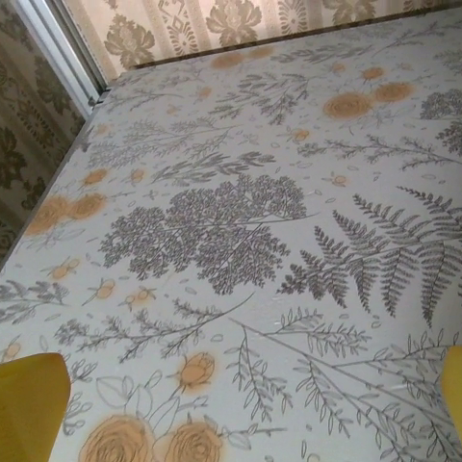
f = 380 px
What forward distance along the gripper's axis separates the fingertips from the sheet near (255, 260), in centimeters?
14.1 cm.

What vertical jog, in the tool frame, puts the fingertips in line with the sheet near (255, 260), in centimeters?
Down 5.1 cm.

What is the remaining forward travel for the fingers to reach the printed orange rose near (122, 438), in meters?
0.055 m.

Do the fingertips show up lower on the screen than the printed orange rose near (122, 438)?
No.

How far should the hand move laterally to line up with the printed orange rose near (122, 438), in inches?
Left 2.6 in.

